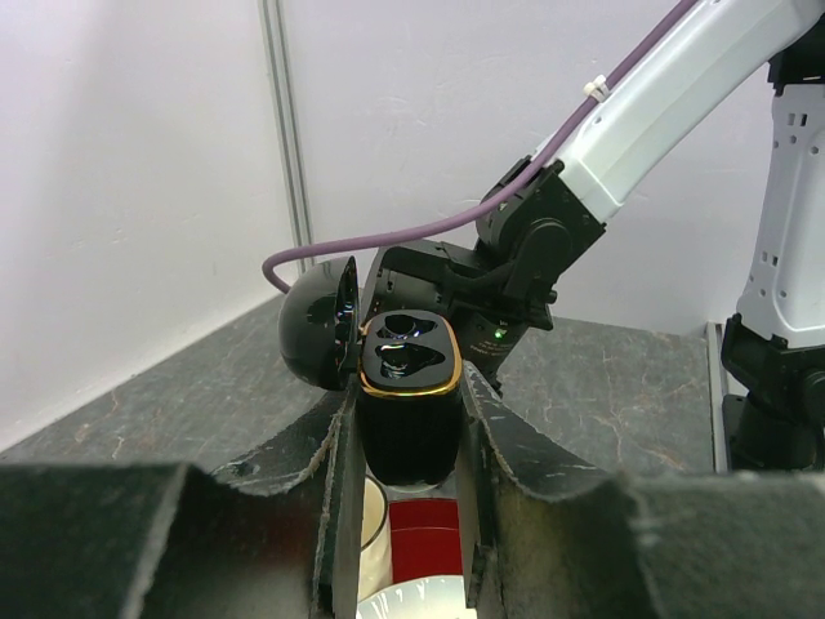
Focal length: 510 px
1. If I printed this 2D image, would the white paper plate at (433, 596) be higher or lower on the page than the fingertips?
In the 2D image, the white paper plate at (433, 596) appears lower than the fingertips.
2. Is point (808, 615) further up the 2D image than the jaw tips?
No.
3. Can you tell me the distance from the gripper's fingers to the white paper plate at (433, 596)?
Around 246 mm to the white paper plate at (433, 596).
